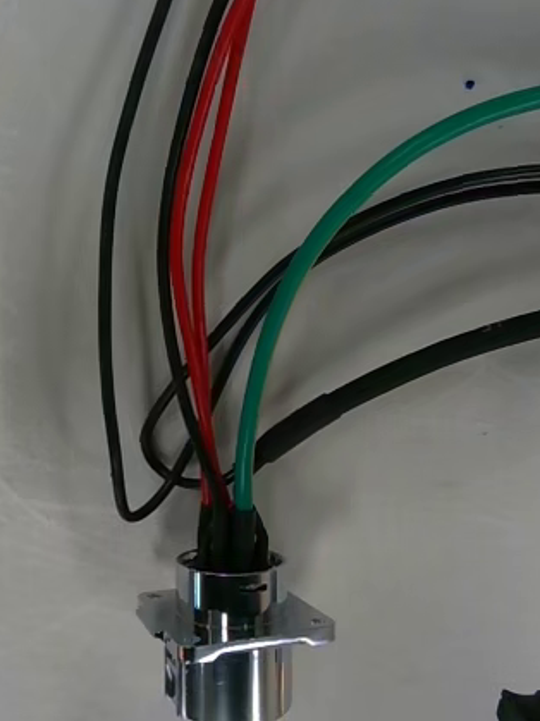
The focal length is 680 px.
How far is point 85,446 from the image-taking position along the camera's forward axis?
0.125 meters

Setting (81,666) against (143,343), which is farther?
(81,666)

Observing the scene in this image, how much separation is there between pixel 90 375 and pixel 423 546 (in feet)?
0.247

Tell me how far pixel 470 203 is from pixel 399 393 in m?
0.035

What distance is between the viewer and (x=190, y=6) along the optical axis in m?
0.105

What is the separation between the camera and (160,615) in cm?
12.5

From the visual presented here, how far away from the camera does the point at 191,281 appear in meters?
0.116

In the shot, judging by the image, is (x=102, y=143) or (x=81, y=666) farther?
(x=81, y=666)

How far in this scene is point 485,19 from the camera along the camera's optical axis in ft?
0.358

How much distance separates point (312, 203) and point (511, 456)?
2.46 inches

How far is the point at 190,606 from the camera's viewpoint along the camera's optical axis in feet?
0.389

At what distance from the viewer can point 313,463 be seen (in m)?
0.130

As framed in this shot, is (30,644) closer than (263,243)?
No

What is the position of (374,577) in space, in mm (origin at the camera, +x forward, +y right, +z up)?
(140, 22, -45)

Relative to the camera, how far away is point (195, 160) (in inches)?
4.48

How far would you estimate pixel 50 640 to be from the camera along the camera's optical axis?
0.454 feet

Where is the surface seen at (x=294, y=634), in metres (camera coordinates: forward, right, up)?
(0.116, 0.004, -0.048)

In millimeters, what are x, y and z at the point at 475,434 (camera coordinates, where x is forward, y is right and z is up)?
(131, 39, -14)

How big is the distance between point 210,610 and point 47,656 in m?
0.049

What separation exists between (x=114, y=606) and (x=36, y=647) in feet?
0.068

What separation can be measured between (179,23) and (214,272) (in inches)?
1.51
